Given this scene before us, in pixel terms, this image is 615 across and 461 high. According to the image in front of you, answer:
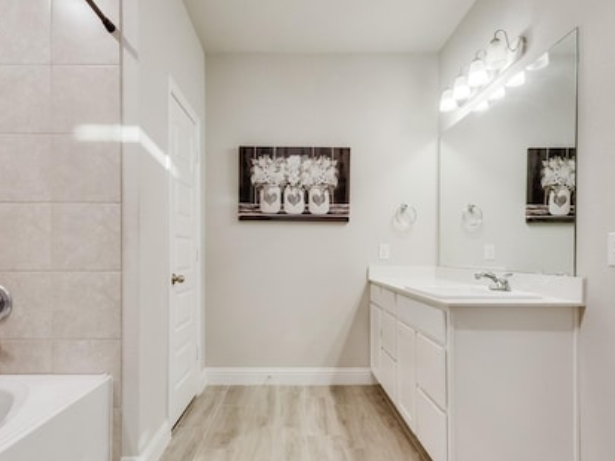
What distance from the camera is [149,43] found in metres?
2.04

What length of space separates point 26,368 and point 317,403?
1.79m

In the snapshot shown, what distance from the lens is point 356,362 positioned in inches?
127

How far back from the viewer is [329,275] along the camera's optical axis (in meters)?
3.27

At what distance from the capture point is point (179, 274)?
8.33 feet

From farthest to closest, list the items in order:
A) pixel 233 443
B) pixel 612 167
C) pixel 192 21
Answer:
pixel 192 21 > pixel 233 443 > pixel 612 167

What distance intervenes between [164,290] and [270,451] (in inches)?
40.1

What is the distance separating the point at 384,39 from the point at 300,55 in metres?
0.65

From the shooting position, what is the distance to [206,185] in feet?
10.6

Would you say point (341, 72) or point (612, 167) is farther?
point (341, 72)

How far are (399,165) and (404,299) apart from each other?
136cm

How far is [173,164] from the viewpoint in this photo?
8.12ft

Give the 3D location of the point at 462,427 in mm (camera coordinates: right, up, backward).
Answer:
(621, -797, -1660)

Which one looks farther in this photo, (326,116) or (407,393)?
(326,116)

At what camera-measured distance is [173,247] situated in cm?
242

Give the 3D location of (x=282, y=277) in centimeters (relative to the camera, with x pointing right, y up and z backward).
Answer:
(-20, -37, -325)

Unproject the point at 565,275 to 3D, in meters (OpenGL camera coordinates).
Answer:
(1.07, -0.19, -1.78)

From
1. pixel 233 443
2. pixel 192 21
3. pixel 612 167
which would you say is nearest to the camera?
pixel 612 167

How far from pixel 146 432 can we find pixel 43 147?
1.37m

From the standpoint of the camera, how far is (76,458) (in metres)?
1.47

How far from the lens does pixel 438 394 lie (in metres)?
1.76

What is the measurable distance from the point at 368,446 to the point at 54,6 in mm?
2594

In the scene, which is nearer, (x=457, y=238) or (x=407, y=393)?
(x=407, y=393)
